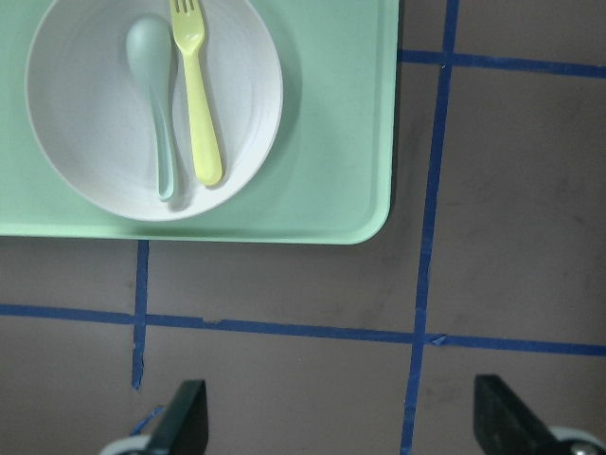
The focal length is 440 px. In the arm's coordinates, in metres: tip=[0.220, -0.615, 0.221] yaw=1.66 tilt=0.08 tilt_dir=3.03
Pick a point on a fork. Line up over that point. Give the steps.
Fork: pixel (187, 30)
Where the gripper would land: (317, 289)
Gap right in the picture ≈ -0.100 m
Gap up in the picture ≈ 0.211 m
Picture right, in the arm's axes = (cos(yaw), sin(yaw)) = (cos(1.66), sin(1.66)) = (-0.089, 0.996)
Picture up, in the arm's axes = (-sin(yaw), cos(yaw)) = (-0.996, -0.089)
Move = gap right · picture right + gap up · picture up = -0.100 · (-0.089, 0.996) + 0.211 · (-0.996, -0.089) = (-0.201, -0.118) m
New position = tip + move = (0.220, -0.615) + (-0.201, -0.118) = (0.019, -0.733) m
Distance to move = √((-0.201)² + (-0.118)²) = 0.233 m
Lined up before moving (within 0.02 m)? 0.233 ≥ 0.02, so no
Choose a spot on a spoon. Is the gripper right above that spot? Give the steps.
Spoon: pixel (148, 38)
Where the gripper would land: (317, 289)
Gap right in the picture ≈ -0.128 m
Gap up in the picture ≈ 0.203 m
Picture right, in the arm's axes = (cos(yaw), sin(yaw)) = (cos(1.66), sin(1.66)) = (-0.089, 0.996)
Picture up, in the arm's axes = (-sin(yaw), cos(yaw)) = (-0.996, -0.089)
Move = gap right · picture right + gap up · picture up = -0.128 · (-0.089, 0.996) + 0.203 · (-0.996, -0.089) = (-0.191, -0.146) m
New position = tip + move = (0.220, -0.615) + (-0.191, -0.146) = (0.029, -0.761) m
Distance to move = √((-0.191)² + (-0.146)²) = 0.240 m
Lined up (within 0.02 m)? 0.240 ≥ 0.02, so no
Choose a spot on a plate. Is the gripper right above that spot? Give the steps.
Plate: pixel (89, 114)
Where the gripper would land: (317, 289)
Gap right in the picture ≈ -0.183 m
Gap up in the picture ≈ 0.149 m
Picture right, in the arm's axes = (cos(yaw), sin(yaw)) = (cos(1.66), sin(1.66)) = (-0.089, 0.996)
Picture up, in the arm's axes = (-sin(yaw), cos(yaw)) = (-0.996, -0.089)
Move = gap right · picture right + gap up · picture up = -0.183 · (-0.089, 0.996) + 0.149 · (-0.996, -0.089) = (-0.132, -0.196) m
New position = tip + move = (0.220, -0.615) + (-0.132, -0.196) = (0.088, -0.811) m
Distance to move = √((-0.132)² + (-0.196)²) = 0.236 m
Lined up (within 0.02 m)? 0.236 ≥ 0.02, so no
